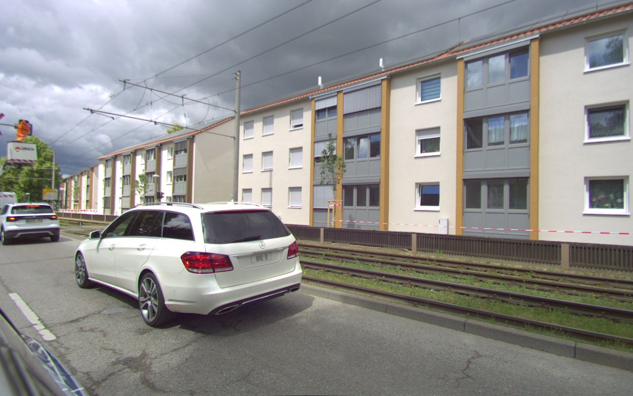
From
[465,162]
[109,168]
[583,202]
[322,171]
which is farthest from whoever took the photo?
[109,168]

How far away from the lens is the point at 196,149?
31.7 metres

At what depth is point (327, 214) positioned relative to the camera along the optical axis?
20.0 meters

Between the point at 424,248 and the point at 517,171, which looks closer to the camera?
the point at 424,248

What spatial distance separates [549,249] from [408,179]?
8842 millimetres

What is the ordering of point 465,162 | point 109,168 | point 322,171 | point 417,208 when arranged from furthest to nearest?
1. point 109,168
2. point 322,171
3. point 417,208
4. point 465,162

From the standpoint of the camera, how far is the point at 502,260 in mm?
9238

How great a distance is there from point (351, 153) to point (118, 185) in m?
37.8

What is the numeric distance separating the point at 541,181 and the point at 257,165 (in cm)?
1799

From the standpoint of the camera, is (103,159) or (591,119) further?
(103,159)

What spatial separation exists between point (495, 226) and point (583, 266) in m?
6.04

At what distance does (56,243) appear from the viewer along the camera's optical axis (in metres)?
13.0

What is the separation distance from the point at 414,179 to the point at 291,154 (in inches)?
367

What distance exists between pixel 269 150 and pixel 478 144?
46.1 feet

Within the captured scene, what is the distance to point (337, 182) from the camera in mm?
19453

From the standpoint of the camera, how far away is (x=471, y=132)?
52.9ft

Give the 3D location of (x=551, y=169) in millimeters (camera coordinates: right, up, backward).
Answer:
(9523, 1042, -13060)

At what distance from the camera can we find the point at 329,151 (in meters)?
17.2

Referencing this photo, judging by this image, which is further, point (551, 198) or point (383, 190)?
point (383, 190)

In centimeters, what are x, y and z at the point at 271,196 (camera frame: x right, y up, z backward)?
(-300, 6, -2438)

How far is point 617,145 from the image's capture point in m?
11.8

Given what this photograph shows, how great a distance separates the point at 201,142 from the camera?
32.0 metres

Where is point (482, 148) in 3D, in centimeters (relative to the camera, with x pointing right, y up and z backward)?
(749, 206, -1437)
